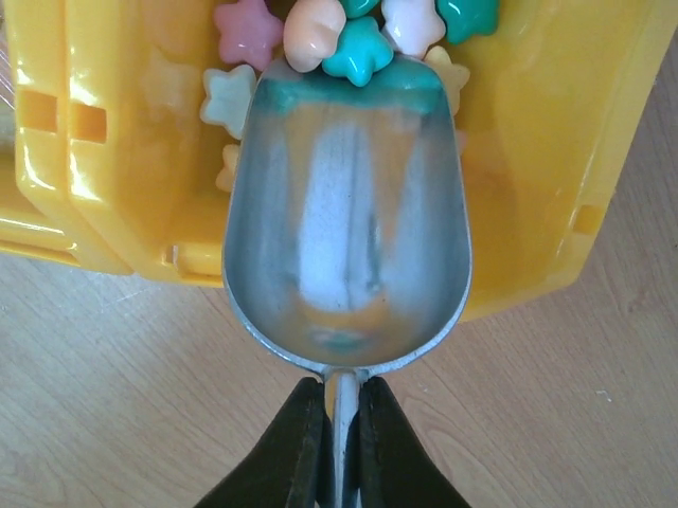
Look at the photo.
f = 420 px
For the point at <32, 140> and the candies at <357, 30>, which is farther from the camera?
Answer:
the candies at <357, 30>
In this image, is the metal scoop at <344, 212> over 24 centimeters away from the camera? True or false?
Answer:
false
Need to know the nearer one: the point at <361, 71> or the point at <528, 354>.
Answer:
the point at <361, 71>
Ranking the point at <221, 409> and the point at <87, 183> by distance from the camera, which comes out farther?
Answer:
the point at <221, 409>
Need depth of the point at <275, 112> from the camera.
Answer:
10.9 centimeters
